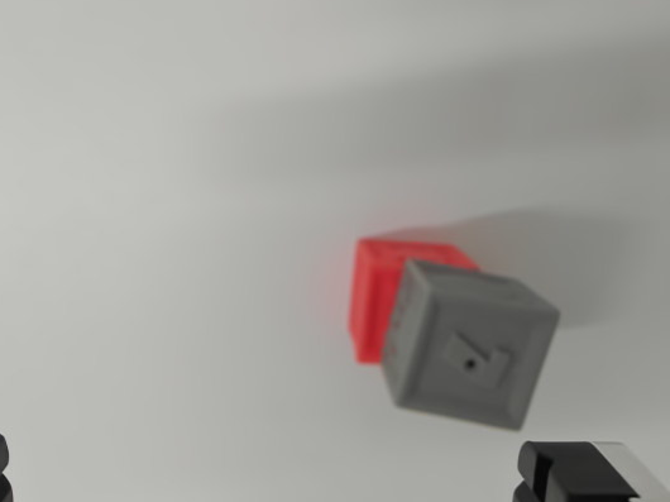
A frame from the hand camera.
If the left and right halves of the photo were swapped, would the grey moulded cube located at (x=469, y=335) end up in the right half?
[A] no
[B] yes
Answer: A
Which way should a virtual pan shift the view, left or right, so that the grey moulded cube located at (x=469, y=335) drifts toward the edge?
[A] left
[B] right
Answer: A
